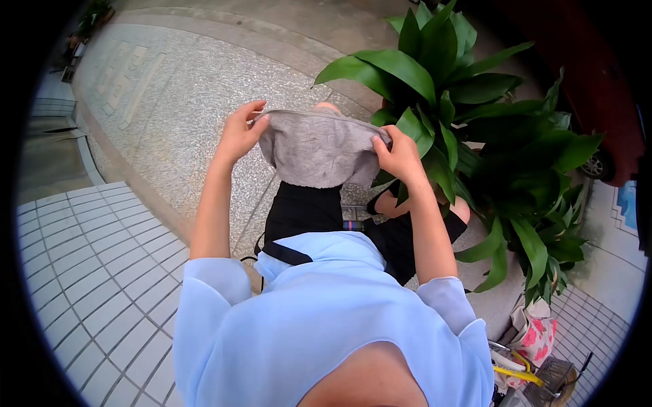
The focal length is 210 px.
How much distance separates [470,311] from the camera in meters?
0.240

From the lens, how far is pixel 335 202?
1.660 ft

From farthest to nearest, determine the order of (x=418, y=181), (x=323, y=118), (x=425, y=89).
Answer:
1. (x=425, y=89)
2. (x=323, y=118)
3. (x=418, y=181)

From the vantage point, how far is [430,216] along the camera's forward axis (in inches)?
12.49

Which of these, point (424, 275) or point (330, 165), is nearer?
point (424, 275)

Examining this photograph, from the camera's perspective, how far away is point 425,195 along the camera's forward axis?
1.036 ft

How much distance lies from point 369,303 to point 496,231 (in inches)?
17.82

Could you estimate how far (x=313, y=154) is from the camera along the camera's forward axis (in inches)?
15.22

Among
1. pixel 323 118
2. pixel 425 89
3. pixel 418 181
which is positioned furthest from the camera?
pixel 425 89

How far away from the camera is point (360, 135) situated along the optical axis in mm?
377

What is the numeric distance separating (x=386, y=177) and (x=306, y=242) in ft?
0.735

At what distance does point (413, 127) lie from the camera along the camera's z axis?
1.315 feet

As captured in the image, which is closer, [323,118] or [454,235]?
[323,118]

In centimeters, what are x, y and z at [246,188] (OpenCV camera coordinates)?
(-38.9, -6.6, 84.2)

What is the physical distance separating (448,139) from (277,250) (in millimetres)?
440

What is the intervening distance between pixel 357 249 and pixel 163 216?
0.980 metres

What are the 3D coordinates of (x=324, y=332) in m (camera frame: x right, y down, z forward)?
(-0.011, 0.117, 0.163)

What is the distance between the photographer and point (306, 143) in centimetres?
38.1

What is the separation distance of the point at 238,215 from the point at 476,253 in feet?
2.966

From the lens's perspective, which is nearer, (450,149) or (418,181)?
(418,181)

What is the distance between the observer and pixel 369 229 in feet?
1.778

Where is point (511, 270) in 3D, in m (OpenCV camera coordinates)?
(1.209, 0.462, 0.990)

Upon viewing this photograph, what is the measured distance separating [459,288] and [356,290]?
19.0 centimetres
